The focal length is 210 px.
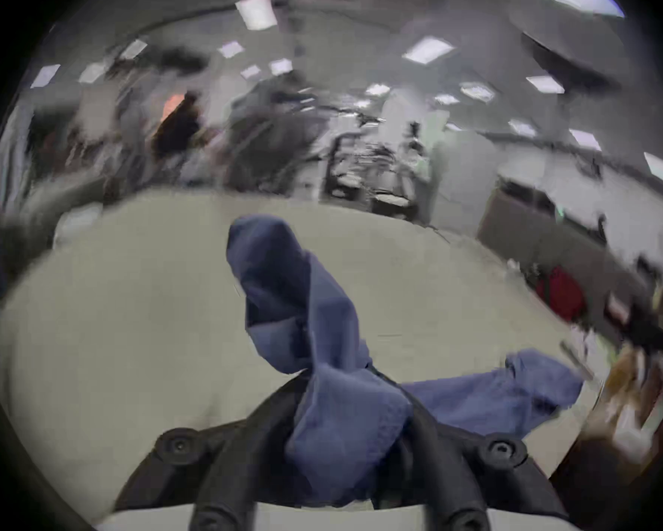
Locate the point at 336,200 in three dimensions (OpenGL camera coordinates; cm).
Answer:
(7.8, 108.8, -347.6)

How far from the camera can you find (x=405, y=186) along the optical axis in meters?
2.928

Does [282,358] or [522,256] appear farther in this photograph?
[522,256]

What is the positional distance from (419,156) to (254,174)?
2.646m

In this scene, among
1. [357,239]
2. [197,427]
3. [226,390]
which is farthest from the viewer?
[357,239]

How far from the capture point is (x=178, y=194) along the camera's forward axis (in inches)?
32.97

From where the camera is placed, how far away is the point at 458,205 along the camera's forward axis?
292.5 centimetres

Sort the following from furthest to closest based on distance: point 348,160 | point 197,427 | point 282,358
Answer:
1. point 348,160
2. point 197,427
3. point 282,358

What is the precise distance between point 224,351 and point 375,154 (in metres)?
3.488

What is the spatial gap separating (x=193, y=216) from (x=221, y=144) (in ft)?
1.729

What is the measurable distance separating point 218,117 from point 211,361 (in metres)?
7.226

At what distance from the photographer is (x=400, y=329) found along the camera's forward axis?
35.0 centimetres

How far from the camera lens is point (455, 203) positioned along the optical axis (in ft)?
9.574

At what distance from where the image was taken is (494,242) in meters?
1.015

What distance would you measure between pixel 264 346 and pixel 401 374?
0.237 meters

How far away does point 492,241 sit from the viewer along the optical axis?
1.028 metres

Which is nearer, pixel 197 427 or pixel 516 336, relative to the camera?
pixel 197 427

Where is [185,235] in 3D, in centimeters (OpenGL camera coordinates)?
(-40.6, 8.5, -50.3)

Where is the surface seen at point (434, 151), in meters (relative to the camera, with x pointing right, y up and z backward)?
(1.768, 2.026, -3.100)

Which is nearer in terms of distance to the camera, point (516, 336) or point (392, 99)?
point (516, 336)

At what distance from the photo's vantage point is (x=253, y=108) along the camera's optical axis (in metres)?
0.730

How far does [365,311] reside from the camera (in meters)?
0.376

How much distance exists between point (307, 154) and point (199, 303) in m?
1.036
